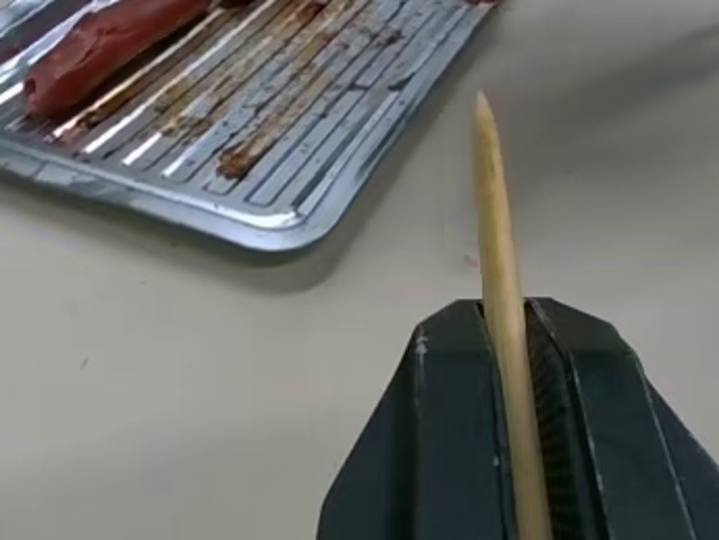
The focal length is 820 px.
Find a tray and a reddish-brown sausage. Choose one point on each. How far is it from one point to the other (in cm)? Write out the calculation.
Tray: pixel (294, 86), depth ≈ 25.8 cm
Reddish-brown sausage: pixel (115, 34), depth ≈ 24.5 cm
Offset in the image plane ≈ 5.4 cm
Depth offset = 25.8 − 24.5 = 1.3 cm
Straight-line distance = √(offset in the image plane² + depth offset²) = √(5.4² + 1.3²) = 5.6 cm
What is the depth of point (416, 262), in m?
0.209
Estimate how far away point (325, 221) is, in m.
0.207
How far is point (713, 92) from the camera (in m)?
0.293
